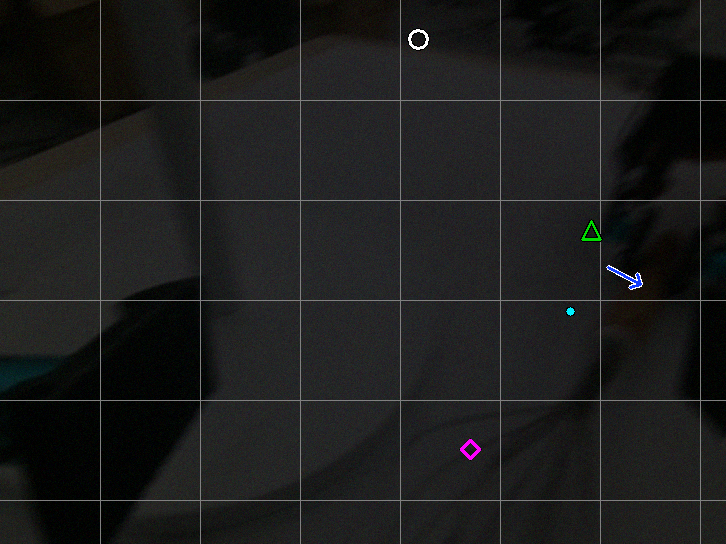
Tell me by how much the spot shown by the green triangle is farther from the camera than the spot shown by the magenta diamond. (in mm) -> by 124 millimetres
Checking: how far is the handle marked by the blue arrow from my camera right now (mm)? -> It's 241 millimetres away.
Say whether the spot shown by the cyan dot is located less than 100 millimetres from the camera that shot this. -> no
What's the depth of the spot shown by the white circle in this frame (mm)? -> The depth is 2959 millimetres.
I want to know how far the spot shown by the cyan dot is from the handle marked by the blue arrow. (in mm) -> Roughly 37 millimetres.
